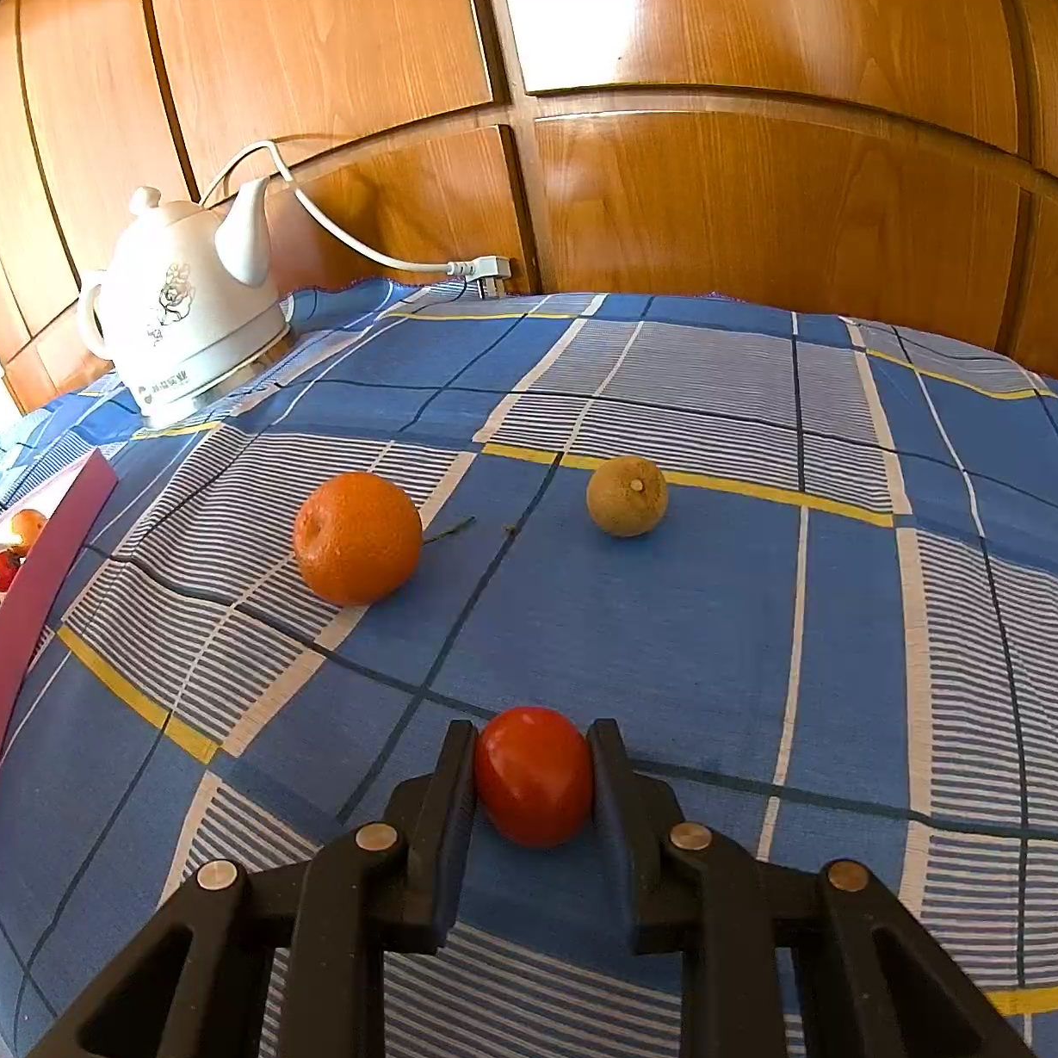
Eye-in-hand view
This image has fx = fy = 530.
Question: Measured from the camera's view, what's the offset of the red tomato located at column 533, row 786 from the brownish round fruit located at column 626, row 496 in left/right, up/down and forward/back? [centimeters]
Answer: left by 2.8, down by 6.8, back by 5.6

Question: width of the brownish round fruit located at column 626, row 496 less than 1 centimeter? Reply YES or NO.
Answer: NO

